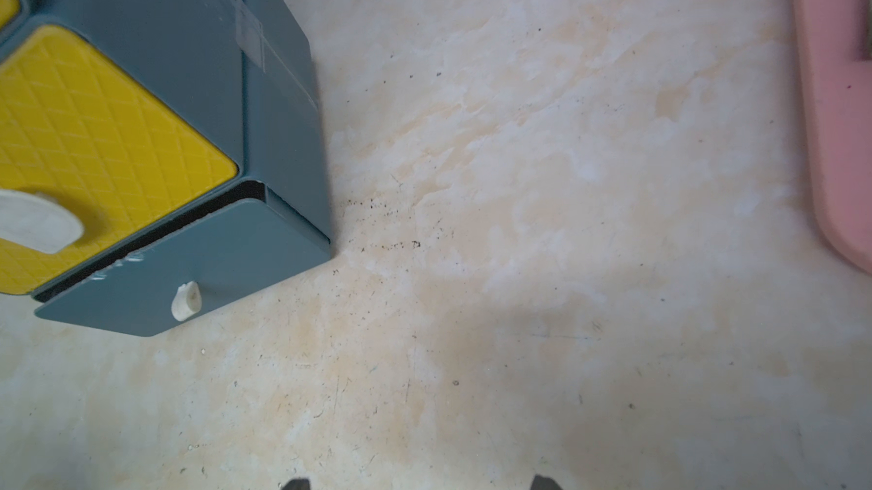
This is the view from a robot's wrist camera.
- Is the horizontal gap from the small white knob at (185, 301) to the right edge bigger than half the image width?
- yes
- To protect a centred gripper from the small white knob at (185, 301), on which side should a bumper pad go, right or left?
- left
